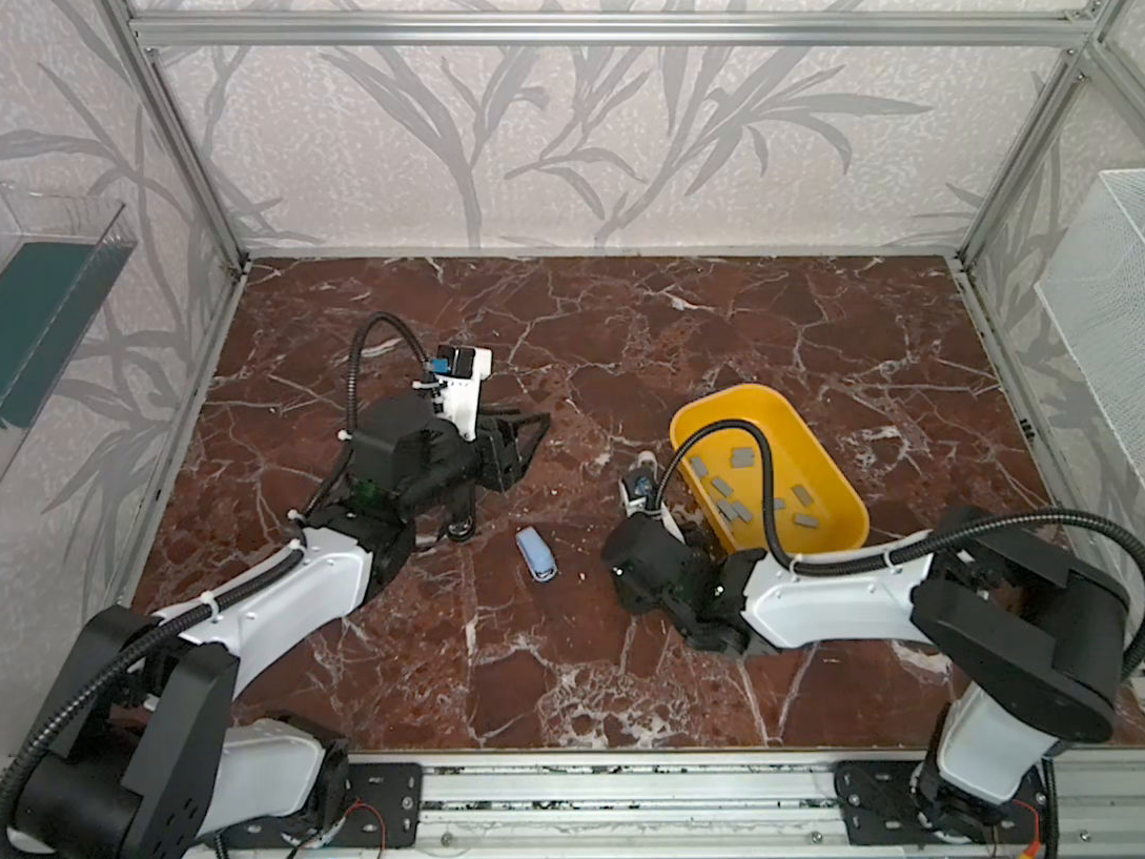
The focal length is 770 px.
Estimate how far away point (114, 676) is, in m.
0.423
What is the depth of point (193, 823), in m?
0.451
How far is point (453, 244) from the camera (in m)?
1.269
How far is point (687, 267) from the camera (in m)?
1.224
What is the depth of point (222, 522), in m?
0.953
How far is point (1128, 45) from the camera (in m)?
0.946
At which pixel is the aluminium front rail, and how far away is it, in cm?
(1106, 802), 77.3 cm
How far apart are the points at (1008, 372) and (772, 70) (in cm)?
56.4
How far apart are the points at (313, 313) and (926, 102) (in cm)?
93.5
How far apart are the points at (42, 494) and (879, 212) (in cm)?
119.8
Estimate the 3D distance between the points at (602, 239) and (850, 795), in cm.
82.0
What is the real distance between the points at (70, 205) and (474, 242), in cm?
56.9
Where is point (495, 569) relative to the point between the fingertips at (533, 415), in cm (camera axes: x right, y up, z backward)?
-4.8, -18.9, -6.3
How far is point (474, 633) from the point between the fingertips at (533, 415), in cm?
25.5
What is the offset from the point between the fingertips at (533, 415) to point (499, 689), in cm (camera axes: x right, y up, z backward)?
-3.5, -29.0, 2.1
